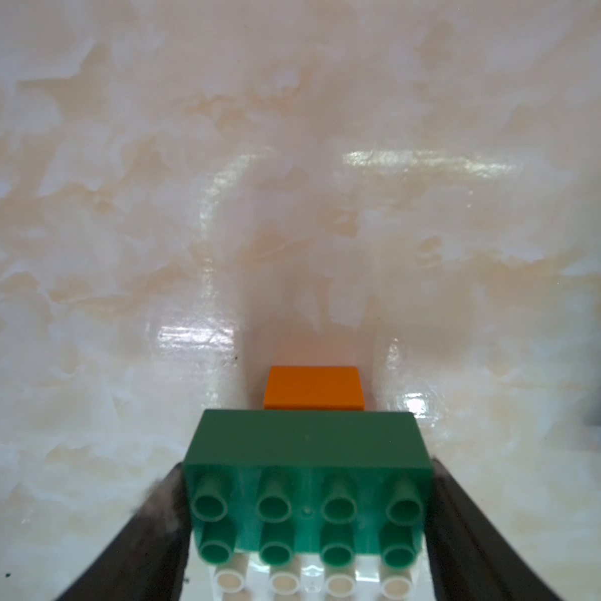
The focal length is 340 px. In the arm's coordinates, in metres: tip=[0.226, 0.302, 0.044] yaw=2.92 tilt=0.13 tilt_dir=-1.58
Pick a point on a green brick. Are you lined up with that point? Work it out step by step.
Green brick: at (266, 462)
Where the gripper would land: (303, 485)
Error right in the image ≈ -0.009 m
Error up in the image ≈ 0.016 m
Image right, in the arm's axes = (cos(yaw), sin(yaw)) = (cos(2.92), sin(2.92)) = (-0.976, 0.220)
Image up, in the arm's axes = (-sin(yaw), cos(yaw)) = (-0.220, -0.976)
Move = error right · image right + error up · image up = -0.009 · (-0.976, 0.220) + 0.016 · (-0.220, -0.976) = (0.005, -0.018) m
New position = tip + move = (0.226, 0.302) + (0.005, -0.018) = (0.231, 0.284) m
Length of the move = √(0.005² + (-0.018)²) = 0.019 m
Lined up (within 0.02 m)? 0.019 < 0.02, so yes
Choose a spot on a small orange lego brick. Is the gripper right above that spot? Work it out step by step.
Small orange lego brick: at (325, 389)
Where the gripper would land: (303, 485)
Error right in the image ≈ 0.007 m
Error up in the image ≈ 0.014 m
Image right, in the arm's axes = (cos(yaw), sin(yaw)) = (cos(2.92), sin(2.92)) = (-0.976, 0.220)
Image up, in the arm's axes = (-sin(yaw), cos(yaw)) = (-0.220, -0.976)
Move = error right · image right + error up · image up = 0.007 · (-0.976, 0.220) + 0.014 · (-0.220, -0.976) = (-0.010, -0.012) m
New position = tip + move = (0.226, 0.302) + (-0.010, -0.012) = (0.216, 0.290) m
Length of the move = √((-0.010)² + (-0.012)²) = 0.016 m
Lined up (within 0.02 m)? 0.016 < 0.02, so yes
